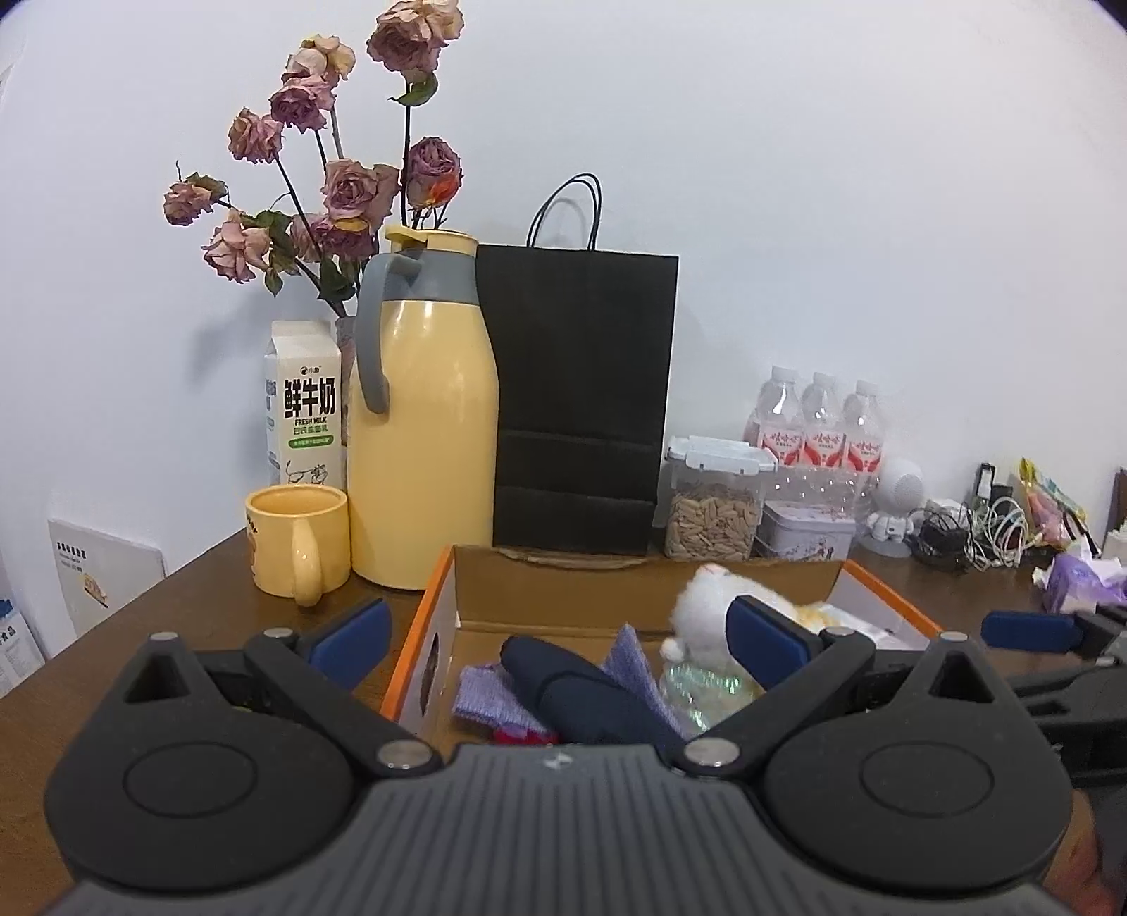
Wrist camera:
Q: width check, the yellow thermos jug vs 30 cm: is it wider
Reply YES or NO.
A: NO.
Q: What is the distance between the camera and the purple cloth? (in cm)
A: It's roughly 26.9 cm from the lens.
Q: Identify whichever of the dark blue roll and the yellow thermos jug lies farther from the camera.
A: The yellow thermos jug, it's more distant.
